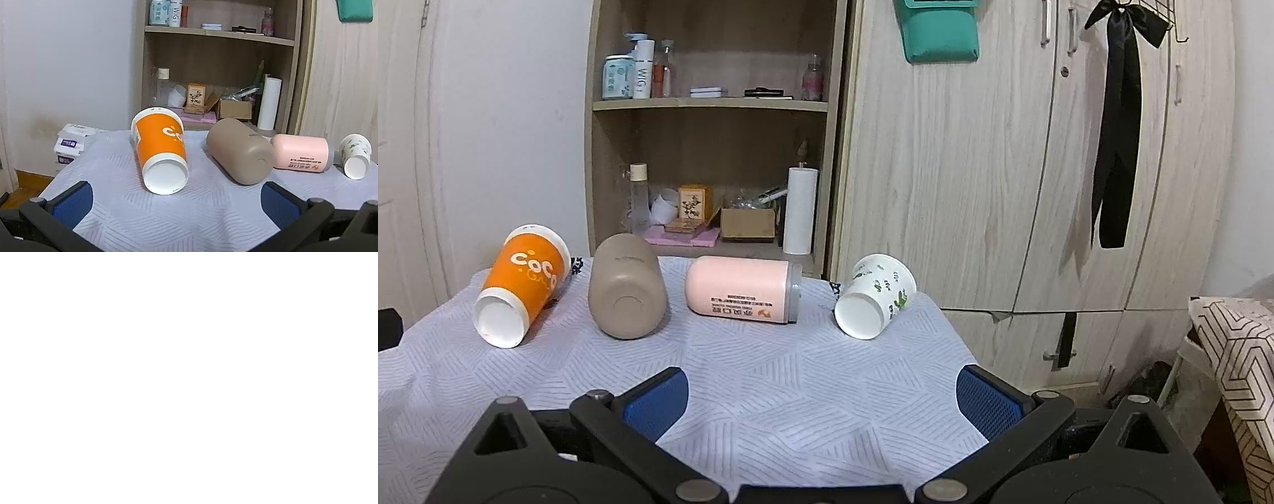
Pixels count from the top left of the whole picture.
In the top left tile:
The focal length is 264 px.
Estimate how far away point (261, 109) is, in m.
0.863
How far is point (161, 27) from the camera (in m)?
0.751
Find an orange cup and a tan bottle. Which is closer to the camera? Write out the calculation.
Orange cup: at (160, 157), depth ≈ 32.4 cm
Tan bottle: at (239, 150), depth ≈ 35.9 cm
Compare the depths: 32.4 < 35.9
Answer: orange cup
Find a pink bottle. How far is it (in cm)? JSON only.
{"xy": [301, 153], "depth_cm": 40.0}
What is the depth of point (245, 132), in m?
0.380
